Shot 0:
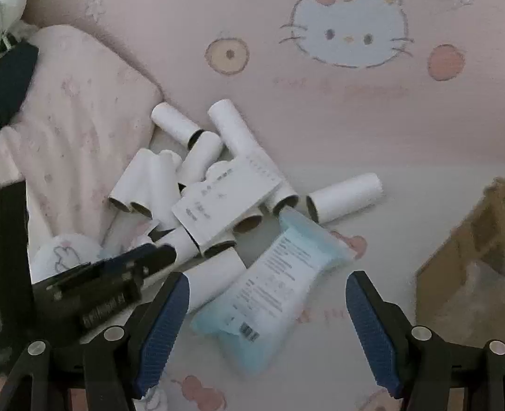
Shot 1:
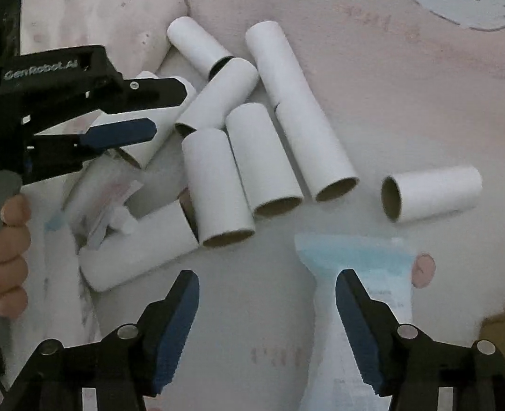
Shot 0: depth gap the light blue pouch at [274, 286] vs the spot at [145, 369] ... 10 inches.
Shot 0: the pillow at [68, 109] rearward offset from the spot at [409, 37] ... 3 inches.
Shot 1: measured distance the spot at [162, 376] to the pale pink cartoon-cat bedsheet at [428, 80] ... 14 inches.
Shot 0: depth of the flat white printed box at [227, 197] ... 15 inches.
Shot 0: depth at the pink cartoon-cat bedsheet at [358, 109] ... 16 inches.
